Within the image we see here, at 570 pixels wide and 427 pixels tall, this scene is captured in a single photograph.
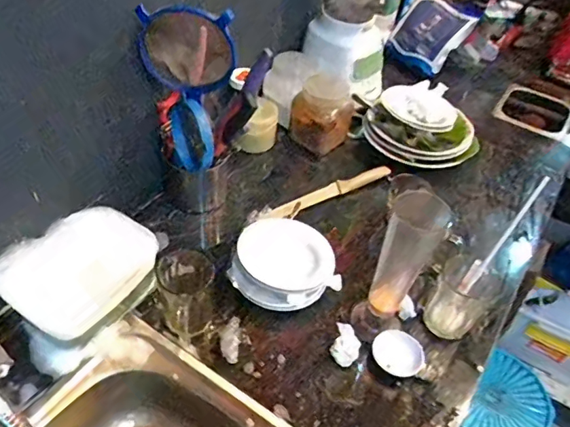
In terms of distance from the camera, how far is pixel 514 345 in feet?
4.734

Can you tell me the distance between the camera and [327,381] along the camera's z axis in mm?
680

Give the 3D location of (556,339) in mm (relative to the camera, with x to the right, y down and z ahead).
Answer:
(715, 338, 1367)

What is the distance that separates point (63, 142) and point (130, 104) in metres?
0.121

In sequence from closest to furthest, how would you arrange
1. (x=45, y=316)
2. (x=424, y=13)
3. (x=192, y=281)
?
(x=45, y=316) → (x=192, y=281) → (x=424, y=13)

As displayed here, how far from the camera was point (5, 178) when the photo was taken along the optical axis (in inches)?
25.79

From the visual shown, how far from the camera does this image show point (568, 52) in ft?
4.611

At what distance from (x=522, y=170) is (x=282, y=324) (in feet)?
2.080

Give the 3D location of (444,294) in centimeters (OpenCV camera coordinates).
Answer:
(21.6, 11.1, 69.5)

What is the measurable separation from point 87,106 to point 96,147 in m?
0.062

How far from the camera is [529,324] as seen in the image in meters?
1.357

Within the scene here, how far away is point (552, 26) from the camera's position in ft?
4.522

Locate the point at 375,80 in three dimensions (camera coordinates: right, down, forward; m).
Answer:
(0.184, -0.274, 1.061)

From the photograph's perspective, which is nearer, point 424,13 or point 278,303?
point 278,303

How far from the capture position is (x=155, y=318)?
28.09 inches

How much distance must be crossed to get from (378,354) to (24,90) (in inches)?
24.04

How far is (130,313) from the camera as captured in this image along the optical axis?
0.717 metres

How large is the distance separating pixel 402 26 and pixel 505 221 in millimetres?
564

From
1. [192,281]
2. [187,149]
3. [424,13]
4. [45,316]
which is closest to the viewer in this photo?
[45,316]

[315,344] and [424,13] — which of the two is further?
[424,13]

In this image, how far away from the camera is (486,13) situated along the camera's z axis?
120.0 centimetres

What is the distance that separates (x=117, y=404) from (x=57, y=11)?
56.1cm

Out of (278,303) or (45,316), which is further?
(278,303)
